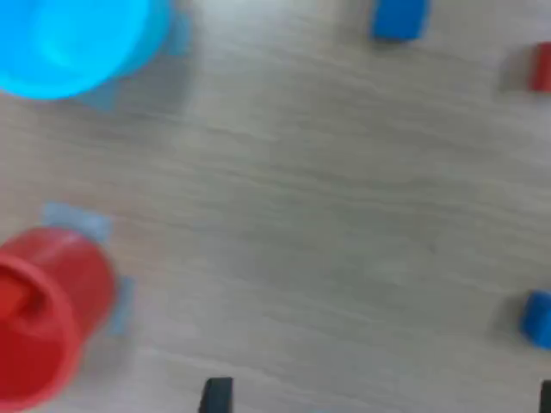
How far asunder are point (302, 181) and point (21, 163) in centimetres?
17.6

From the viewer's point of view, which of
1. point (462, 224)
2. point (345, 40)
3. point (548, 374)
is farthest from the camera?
point (548, 374)

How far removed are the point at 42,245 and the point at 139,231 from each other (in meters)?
0.058

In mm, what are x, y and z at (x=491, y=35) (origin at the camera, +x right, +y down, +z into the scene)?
(120, -96, 295)

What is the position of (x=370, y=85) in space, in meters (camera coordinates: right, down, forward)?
(0.056, -0.071, 0.307)

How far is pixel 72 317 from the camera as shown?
27.5 centimetres

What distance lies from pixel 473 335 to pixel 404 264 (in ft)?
0.217

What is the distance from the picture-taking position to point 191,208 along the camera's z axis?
1.093 ft

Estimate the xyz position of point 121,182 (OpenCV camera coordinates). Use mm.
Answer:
(-96, -16, 332)

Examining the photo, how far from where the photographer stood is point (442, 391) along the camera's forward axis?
1.158ft

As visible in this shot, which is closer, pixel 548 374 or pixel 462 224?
pixel 462 224

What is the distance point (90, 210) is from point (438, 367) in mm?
248

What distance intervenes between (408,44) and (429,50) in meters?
0.012

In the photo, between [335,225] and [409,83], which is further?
[335,225]

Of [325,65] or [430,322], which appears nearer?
[325,65]

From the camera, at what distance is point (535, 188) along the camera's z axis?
31.5 centimetres

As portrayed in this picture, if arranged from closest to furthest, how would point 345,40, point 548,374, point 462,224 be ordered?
point 345,40 → point 462,224 → point 548,374

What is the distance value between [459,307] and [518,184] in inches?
3.35

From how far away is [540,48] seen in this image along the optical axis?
11.60 inches

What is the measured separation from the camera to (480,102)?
30.5 centimetres

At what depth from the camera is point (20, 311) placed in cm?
35.2

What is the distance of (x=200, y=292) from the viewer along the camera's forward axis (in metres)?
0.347

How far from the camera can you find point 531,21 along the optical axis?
0.292 meters
